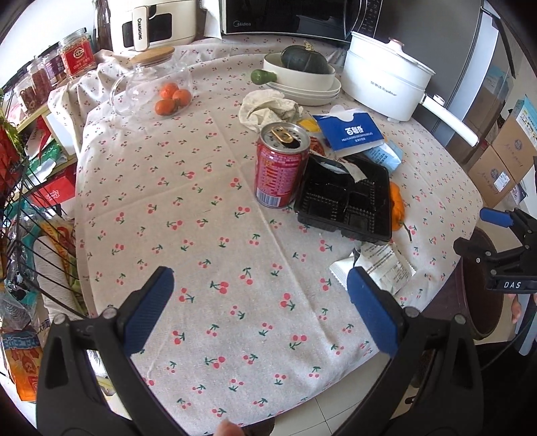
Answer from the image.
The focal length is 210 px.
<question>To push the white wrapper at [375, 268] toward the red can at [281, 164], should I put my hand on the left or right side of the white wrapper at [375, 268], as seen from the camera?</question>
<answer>Right</answer>
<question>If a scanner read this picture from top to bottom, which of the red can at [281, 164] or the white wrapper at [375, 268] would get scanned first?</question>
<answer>The red can</answer>
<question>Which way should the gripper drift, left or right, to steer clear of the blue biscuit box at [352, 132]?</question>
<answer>Left</answer>
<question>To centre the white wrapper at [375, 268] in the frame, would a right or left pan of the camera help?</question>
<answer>Right</answer>
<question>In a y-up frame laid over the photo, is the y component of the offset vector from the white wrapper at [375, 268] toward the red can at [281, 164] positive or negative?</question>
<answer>Positive</answer>
